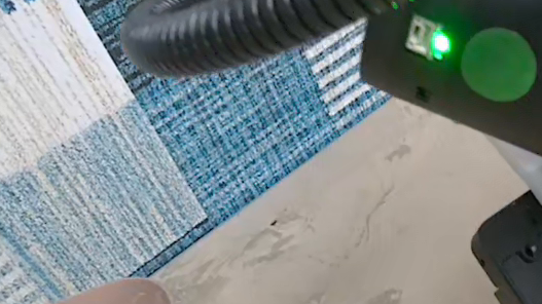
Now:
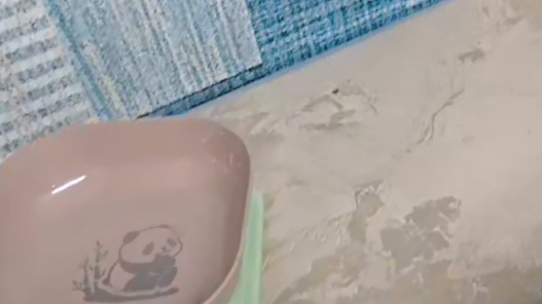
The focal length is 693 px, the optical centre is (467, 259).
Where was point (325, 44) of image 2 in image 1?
[265, 184]
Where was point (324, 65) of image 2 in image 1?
[261, 202]
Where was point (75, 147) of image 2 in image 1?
out of view
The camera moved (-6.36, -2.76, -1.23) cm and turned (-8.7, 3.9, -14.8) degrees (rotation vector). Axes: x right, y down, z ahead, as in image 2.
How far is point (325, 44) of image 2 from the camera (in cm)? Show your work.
Match in image 1: (265, 184)
Lens distortion: small, but non-square pixels can throw off triangulation
Estimated depth ~ 58.8 cm
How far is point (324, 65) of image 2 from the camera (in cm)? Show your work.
Match in image 1: (261, 202)
Lens distortion: small, but non-square pixels can throw off triangulation
Estimated depth ~ 54.3 cm
